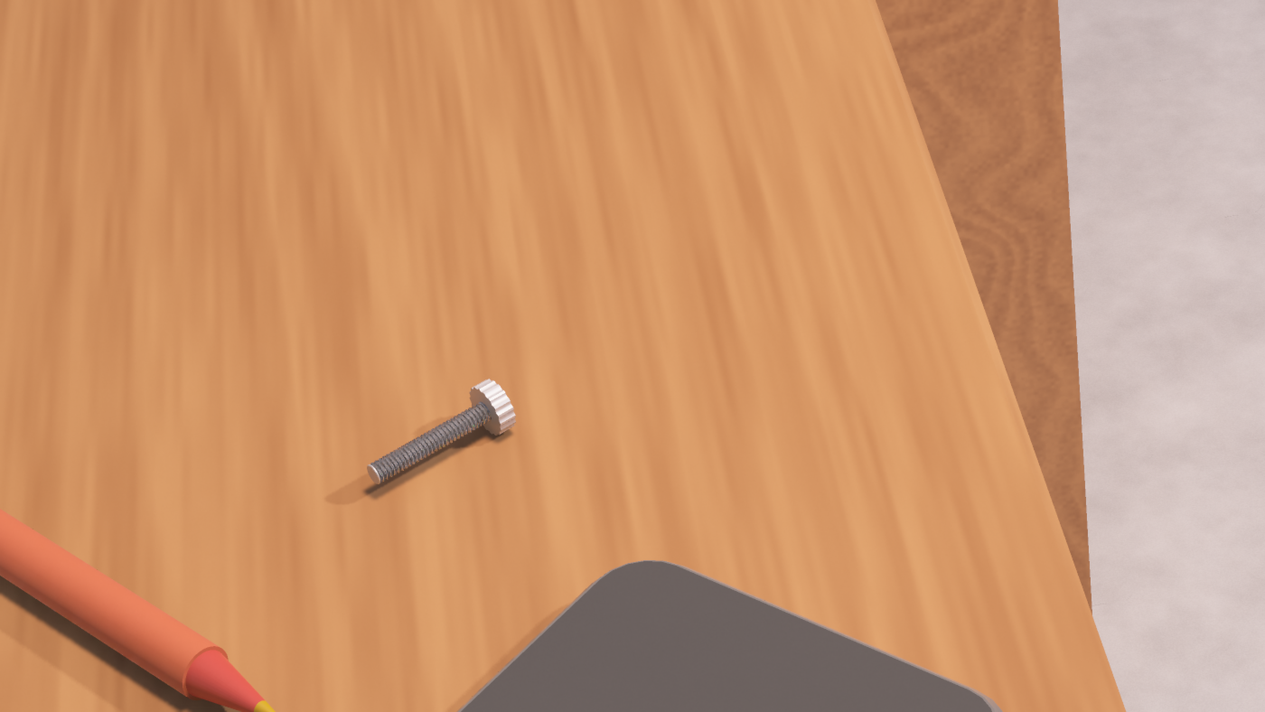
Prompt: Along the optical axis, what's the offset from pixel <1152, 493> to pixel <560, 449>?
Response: -1.075 m

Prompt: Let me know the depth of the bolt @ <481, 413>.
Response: 0.541 m

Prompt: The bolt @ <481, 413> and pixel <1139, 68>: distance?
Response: 1.443 m

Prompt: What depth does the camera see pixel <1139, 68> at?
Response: 1.929 m

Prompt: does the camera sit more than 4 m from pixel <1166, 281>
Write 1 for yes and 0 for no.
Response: 0

